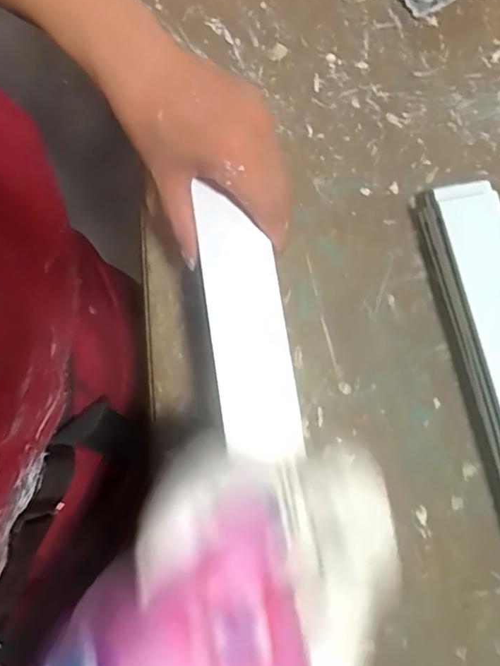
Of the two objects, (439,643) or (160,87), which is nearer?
(160,87)

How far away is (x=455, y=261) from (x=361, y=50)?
189 mm

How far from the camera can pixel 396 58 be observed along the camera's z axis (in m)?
0.414

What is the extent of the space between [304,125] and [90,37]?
18.9cm

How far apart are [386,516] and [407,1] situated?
1.240ft

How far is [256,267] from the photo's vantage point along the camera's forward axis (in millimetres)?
304

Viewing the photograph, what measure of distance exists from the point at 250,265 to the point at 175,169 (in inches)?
2.61

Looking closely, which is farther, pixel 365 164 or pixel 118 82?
pixel 365 164

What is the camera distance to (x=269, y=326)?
305mm

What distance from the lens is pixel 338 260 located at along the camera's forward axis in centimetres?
40.1

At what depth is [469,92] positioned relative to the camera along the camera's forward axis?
41.5 centimetres

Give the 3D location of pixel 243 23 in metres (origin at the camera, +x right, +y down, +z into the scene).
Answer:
(-0.005, -0.249, 0.411)

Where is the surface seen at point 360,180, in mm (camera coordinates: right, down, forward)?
(83, -116, 407)

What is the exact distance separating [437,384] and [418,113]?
0.664 ft

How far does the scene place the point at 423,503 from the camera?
1.300 ft

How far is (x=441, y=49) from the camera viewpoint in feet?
1.366

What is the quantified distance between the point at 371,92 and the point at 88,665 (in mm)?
392

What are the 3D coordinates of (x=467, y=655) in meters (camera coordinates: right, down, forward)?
(0.135, 0.197, 0.393)

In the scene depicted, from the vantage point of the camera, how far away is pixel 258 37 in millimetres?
409

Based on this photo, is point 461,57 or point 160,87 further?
point 461,57

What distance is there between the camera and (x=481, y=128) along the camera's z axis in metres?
0.415
